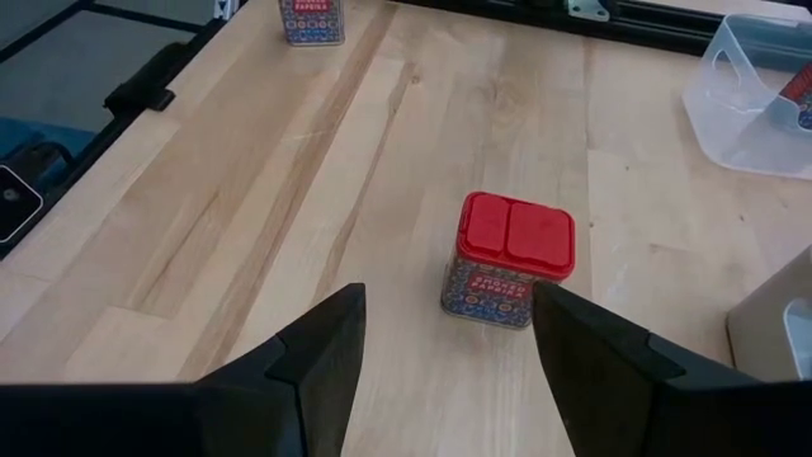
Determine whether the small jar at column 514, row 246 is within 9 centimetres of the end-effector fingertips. No.
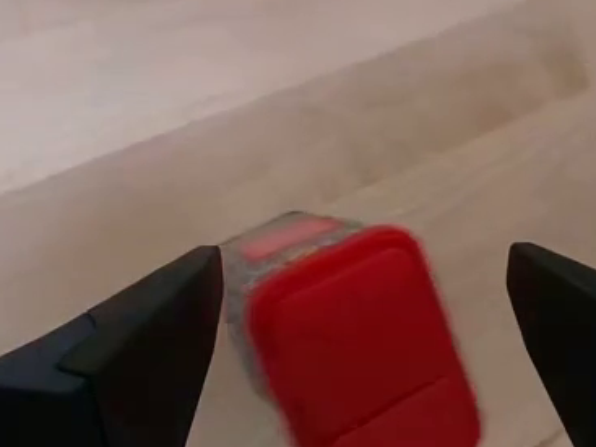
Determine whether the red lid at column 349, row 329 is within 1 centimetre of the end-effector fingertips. No.
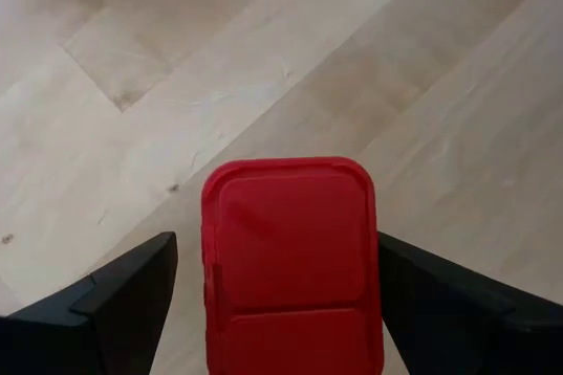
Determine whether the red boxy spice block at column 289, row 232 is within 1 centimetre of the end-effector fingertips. No.
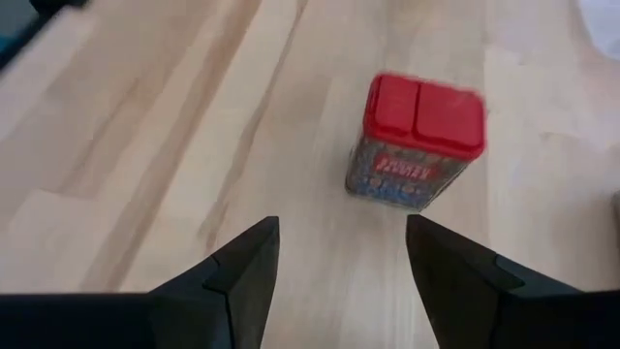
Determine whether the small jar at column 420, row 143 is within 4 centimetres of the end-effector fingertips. No.
